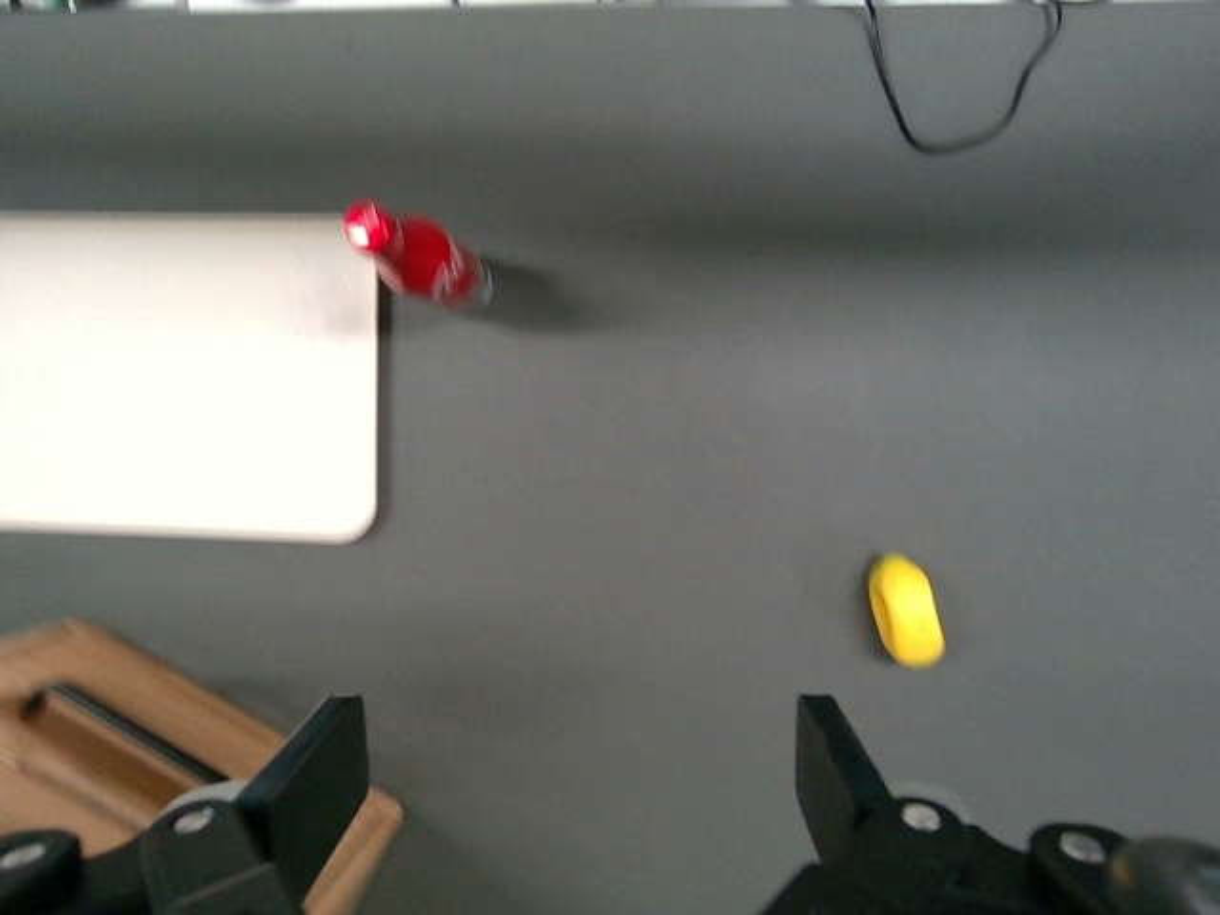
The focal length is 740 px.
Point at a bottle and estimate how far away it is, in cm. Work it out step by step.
Pixel: (422, 262)
Edges: (405, 293), (428, 220)
Size in pixels = sqrt((428 - 405)^2 + (293 - 220)^2) = 77 px
Physical size: about 5.0 cm
Distance from the camera = focal length * physical size / size in pixels = 740 * 5.0 / 77 = 48.1 cm
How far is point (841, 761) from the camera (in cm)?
11.1
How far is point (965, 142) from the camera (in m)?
0.575
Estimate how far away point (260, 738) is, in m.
0.622
